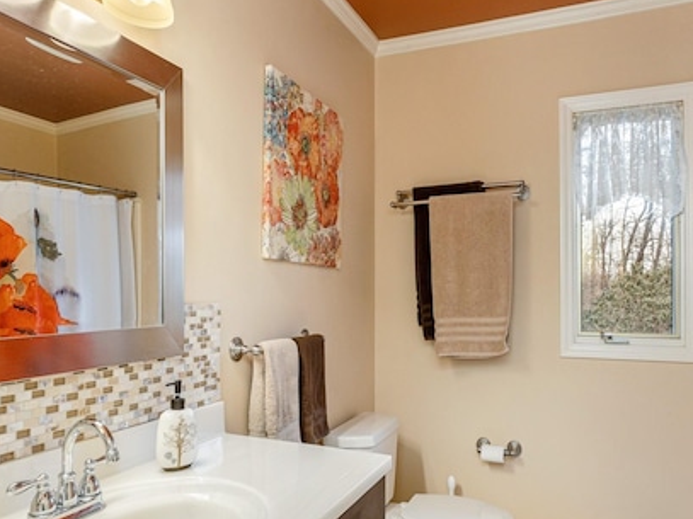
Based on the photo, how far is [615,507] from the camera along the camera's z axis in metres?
2.02

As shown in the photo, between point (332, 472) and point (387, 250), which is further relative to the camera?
point (387, 250)

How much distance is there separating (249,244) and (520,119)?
1.42 metres

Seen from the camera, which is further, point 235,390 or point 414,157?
point 414,157

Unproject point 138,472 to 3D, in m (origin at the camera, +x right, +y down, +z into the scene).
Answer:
(-0.46, 0.48, 1.10)

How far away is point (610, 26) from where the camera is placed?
222cm

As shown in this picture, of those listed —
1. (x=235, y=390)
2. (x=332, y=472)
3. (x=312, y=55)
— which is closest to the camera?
(x=332, y=472)

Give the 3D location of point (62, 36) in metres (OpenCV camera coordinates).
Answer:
(-0.57, -0.44, 1.06)

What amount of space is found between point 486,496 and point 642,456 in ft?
2.22

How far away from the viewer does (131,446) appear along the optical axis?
3.70ft

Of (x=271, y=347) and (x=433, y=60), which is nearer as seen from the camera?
(x=271, y=347)

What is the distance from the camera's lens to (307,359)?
1638 mm

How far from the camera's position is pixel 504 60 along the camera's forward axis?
93.3 inches

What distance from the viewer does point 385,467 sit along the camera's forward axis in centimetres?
116

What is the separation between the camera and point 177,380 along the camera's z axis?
1.27 metres

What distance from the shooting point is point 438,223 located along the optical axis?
2295 mm

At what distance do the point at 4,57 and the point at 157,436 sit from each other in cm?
82

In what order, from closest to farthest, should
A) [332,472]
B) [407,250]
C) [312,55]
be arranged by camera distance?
[332,472], [312,55], [407,250]

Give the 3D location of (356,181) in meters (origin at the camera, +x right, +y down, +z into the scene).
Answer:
(0.05, -0.35, 2.36)

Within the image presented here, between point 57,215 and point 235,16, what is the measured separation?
877mm

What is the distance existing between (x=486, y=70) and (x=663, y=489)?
76.7 inches

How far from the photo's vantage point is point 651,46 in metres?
2.15

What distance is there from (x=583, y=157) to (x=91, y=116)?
193 centimetres
